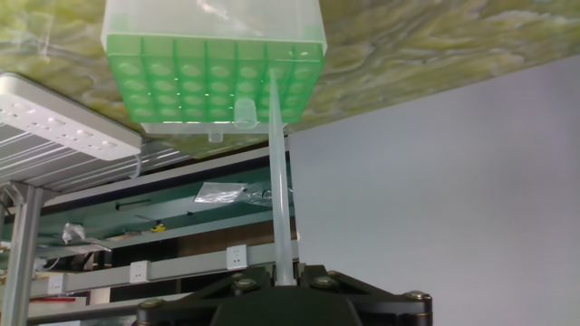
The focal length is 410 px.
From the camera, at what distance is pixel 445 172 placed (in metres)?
0.704

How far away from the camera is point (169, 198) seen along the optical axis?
1293 millimetres

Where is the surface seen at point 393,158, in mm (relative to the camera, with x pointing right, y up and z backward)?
(183, 2, -744)

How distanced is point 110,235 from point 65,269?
0.952m

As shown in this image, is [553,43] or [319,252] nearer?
[553,43]

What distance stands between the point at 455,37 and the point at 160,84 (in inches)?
13.90

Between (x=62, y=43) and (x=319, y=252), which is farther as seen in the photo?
(x=319, y=252)

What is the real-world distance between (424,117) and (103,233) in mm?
1404

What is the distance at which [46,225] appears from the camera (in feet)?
4.794

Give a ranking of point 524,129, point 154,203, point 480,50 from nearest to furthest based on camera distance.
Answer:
point 480,50, point 524,129, point 154,203

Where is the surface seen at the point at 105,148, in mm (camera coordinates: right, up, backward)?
(-268, 16, -588)

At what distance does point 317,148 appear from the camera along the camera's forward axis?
2.635 ft

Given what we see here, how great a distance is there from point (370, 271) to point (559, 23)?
45.5 cm

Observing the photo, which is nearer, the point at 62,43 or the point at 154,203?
the point at 62,43

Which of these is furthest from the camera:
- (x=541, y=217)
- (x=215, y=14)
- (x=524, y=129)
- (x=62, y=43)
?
(x=524, y=129)

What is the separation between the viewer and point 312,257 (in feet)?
2.451

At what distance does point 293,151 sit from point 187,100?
55.9 cm

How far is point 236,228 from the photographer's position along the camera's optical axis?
2251 millimetres

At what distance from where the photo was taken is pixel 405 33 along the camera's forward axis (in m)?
0.450

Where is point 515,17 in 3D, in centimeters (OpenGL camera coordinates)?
(23.8, 15.1, -44.0)

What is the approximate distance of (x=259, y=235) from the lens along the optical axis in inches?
87.56

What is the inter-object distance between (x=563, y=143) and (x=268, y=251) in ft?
4.143

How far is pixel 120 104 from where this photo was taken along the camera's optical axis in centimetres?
53.3
